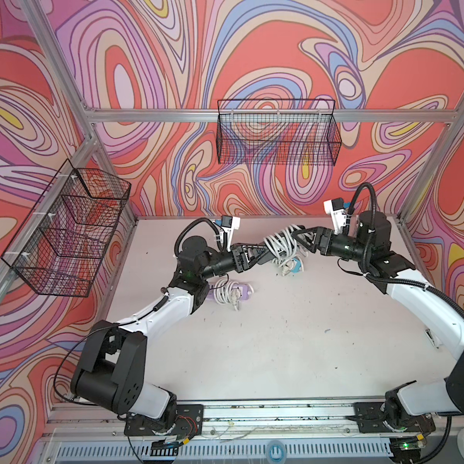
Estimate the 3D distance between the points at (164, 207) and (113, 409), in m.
0.91
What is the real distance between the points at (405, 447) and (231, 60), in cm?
114.4
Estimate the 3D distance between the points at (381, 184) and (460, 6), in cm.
55.8
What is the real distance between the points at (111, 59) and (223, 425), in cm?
104.9
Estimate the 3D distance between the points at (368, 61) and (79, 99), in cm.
86.6
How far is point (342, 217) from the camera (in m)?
0.70
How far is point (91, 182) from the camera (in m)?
0.96
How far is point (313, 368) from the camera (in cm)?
83.2
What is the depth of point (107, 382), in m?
0.44
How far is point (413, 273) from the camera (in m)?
0.57
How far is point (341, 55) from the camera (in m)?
0.81
